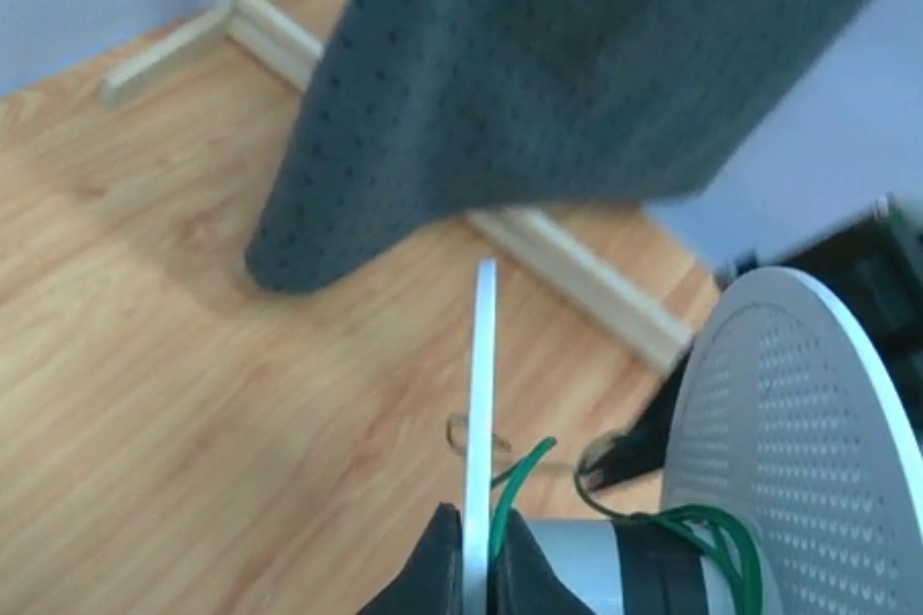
**State the lateral offset of the spool at (806,490) with respect to the gripper tips. [cm]**
right: 5.9

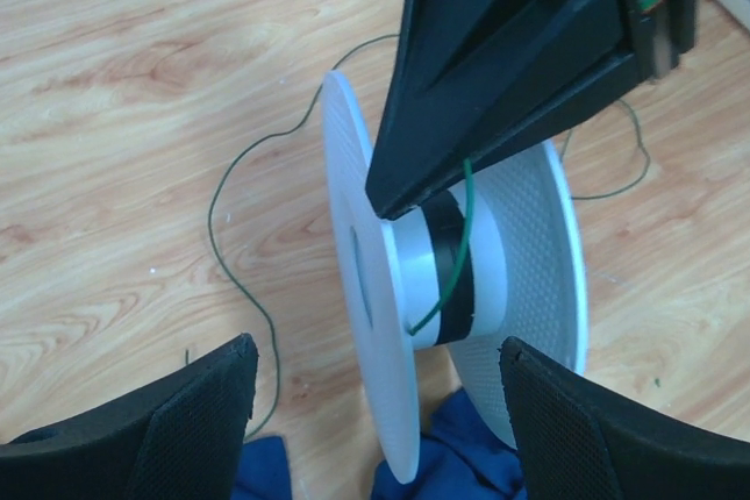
**State the lateral offset of the white perforated round spool at (541,249) with respect to the gripper tips. [cm]**
right: 6.2

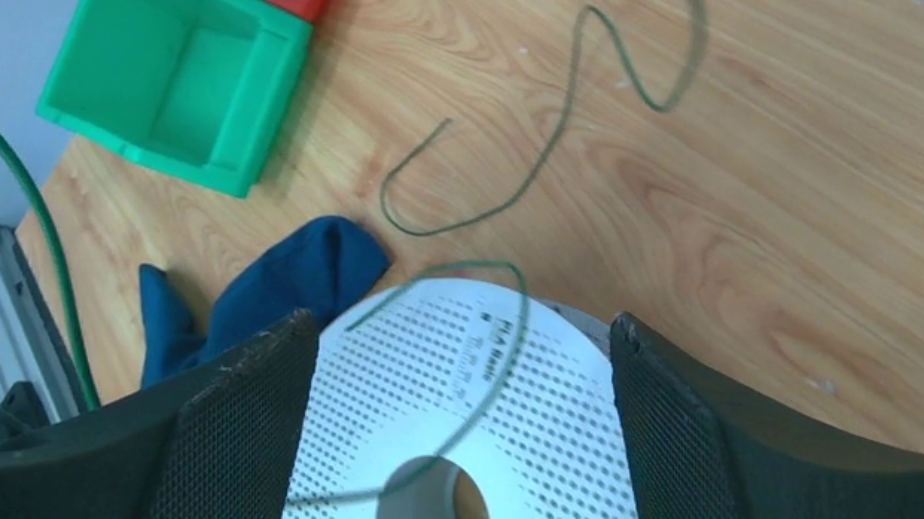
**State the lateral offset of the white perforated spool at (563,485) with respect to the gripper tips. [cm]**
right: 3.3

